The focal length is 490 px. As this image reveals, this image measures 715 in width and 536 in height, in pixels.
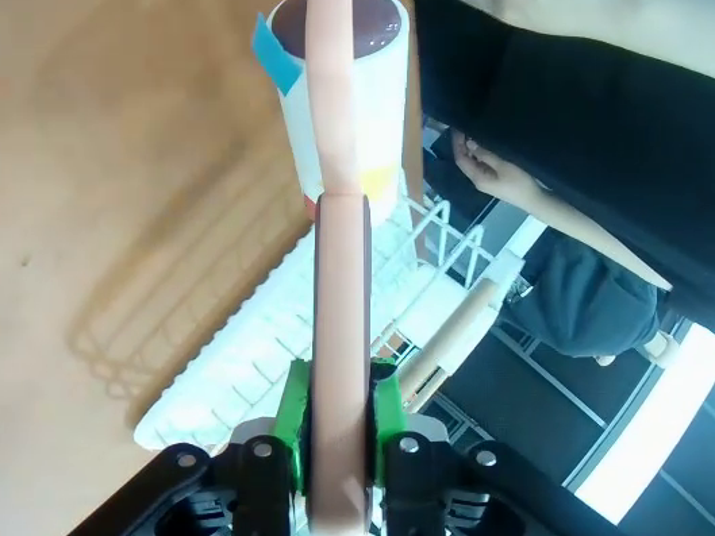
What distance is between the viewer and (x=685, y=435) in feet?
13.269

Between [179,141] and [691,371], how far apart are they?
17.590ft

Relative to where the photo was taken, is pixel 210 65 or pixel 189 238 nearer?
pixel 210 65

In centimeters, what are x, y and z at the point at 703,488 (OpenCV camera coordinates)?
(363.0, 230.2, 383.2)

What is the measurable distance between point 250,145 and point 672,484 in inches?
213.86

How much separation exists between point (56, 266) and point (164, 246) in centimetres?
6.7

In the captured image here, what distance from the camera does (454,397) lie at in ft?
15.712

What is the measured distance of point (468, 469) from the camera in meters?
0.099

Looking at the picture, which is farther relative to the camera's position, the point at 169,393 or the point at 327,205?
the point at 169,393

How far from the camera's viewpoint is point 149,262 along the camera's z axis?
253mm

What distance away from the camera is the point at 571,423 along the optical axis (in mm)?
4477

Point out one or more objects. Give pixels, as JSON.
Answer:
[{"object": "white cup-shaped holder", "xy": [371, 108]}]

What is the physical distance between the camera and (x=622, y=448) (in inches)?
162.96

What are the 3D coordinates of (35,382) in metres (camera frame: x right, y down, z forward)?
(-0.180, 0.066, 0.230)

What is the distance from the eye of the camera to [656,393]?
4189 millimetres

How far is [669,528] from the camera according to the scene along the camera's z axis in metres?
3.801

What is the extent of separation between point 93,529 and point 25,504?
332 millimetres

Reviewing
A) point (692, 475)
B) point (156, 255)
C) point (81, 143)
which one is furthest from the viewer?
point (692, 475)
